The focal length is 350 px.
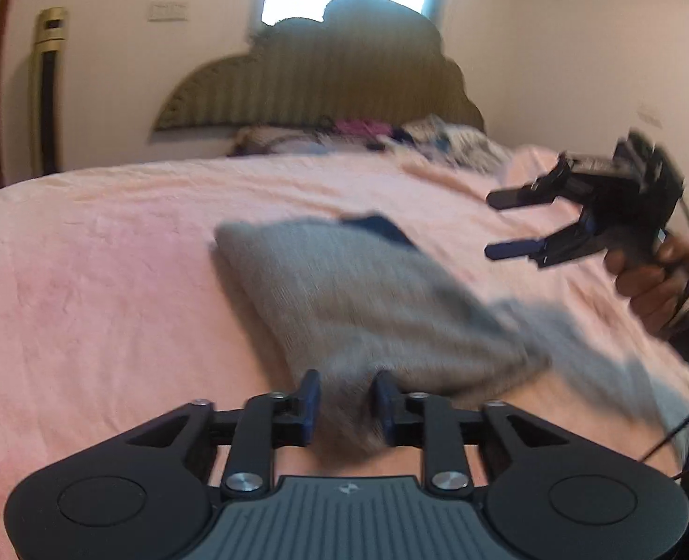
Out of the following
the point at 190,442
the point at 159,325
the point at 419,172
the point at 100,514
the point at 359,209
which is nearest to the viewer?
the point at 100,514

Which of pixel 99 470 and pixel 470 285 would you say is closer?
pixel 99 470

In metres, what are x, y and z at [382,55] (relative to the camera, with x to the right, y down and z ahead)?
(0.185, -1.129, 1.491)

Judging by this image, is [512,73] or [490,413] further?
[512,73]

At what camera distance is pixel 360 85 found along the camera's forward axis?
1533 mm

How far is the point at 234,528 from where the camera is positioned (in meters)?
0.045

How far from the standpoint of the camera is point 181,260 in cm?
32.0

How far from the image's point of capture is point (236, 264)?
27.9 cm

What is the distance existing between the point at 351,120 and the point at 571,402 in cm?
166.0

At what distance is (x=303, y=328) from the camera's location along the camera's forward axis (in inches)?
7.91

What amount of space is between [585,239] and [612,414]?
16.0 cm

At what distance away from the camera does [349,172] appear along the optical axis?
0.704m

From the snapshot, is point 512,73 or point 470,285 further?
point 512,73

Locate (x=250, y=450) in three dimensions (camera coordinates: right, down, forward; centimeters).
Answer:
(-2.1, 3.8, 7.0)

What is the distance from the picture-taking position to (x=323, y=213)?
0.487m

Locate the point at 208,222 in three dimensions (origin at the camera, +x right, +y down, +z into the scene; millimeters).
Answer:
(-164, -71, 400)

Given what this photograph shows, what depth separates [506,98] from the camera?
6.534ft

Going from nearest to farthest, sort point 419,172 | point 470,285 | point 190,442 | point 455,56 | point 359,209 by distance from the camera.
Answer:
point 190,442 < point 470,285 < point 359,209 < point 419,172 < point 455,56

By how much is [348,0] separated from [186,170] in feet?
4.304

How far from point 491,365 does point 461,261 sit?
23.7 centimetres

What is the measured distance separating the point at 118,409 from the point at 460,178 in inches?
29.18

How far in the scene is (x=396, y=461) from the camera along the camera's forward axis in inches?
6.86

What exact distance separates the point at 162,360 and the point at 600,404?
1.124 ft
